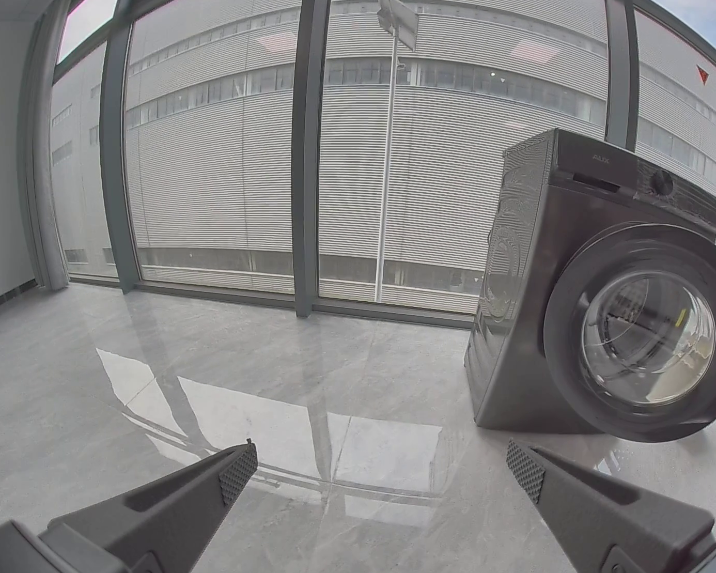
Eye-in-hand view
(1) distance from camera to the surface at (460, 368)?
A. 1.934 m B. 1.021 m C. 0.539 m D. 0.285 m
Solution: B
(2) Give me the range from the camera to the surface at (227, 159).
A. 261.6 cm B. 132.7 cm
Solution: B
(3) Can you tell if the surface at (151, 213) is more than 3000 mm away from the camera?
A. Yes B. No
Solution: B
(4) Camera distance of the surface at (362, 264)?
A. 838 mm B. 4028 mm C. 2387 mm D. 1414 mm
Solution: D
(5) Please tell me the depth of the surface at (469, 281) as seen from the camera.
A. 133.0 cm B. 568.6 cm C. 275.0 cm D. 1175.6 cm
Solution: A
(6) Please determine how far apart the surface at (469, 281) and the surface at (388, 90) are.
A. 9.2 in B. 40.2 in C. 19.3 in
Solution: B
